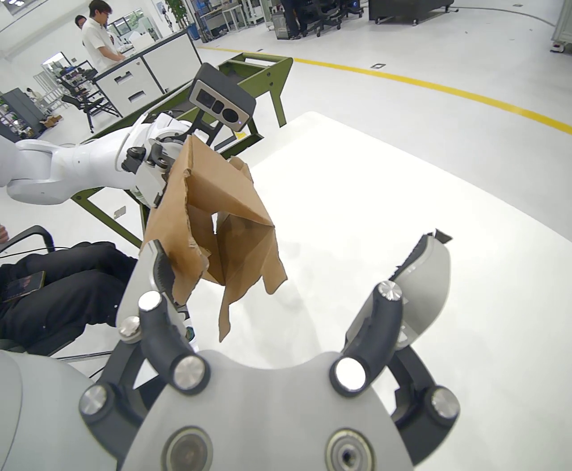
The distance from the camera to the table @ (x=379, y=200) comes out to 436 mm.
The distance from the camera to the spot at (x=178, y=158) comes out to 173 mm.
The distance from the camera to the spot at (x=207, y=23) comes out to 4625 mm.
